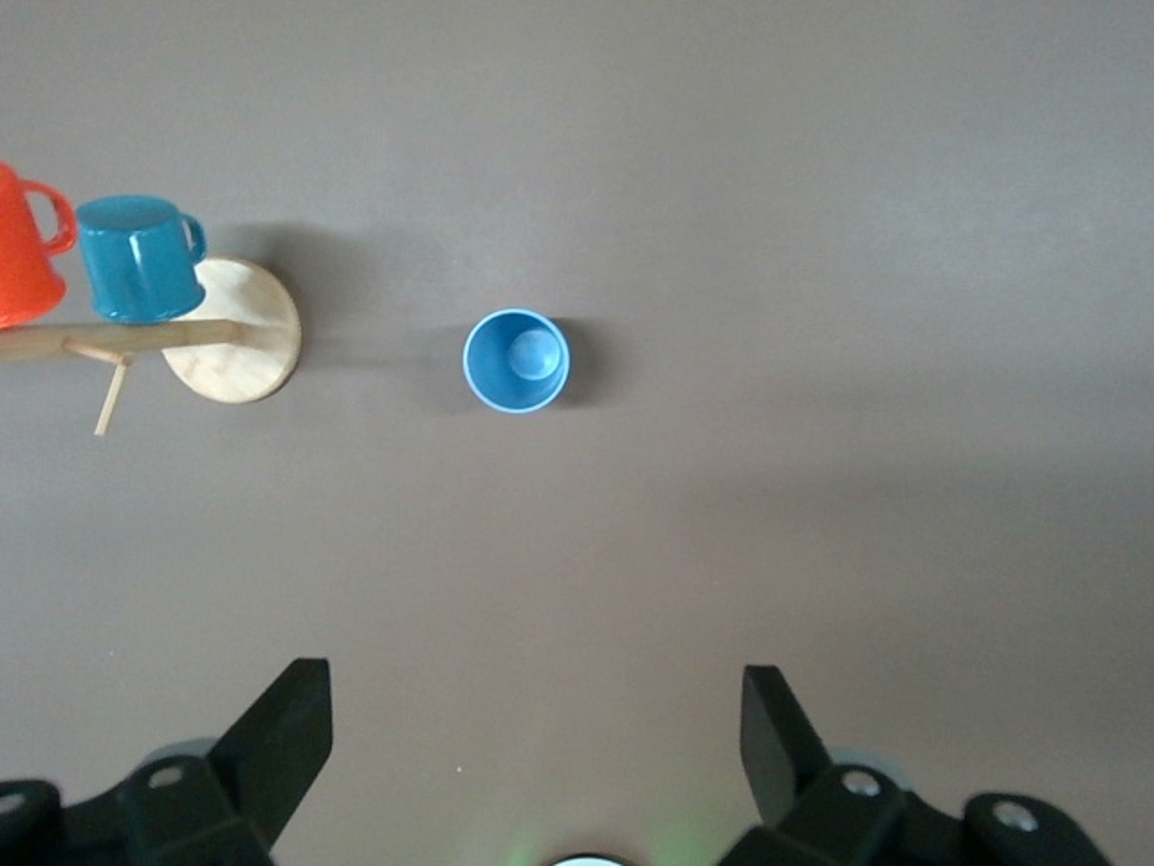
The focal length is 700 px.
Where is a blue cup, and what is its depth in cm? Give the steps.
Pixel: (141, 248)
Edge pixels: (137, 195), (151, 321)
Apparent span = √((151 − 137)² + (321 − 195)²) = 127 px
Physical span ≈ 9.0 cm
Depth = focal length × physical span ÷ apparent span = 700 × 9.0 ÷ 127 = 49.6 cm
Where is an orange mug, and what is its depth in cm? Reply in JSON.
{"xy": [29, 284], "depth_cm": 37.4}
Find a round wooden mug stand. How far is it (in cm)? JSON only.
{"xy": [235, 350], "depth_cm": 62.8}
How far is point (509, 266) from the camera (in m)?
0.614
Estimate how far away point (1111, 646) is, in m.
0.646
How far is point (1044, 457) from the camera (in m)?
0.617
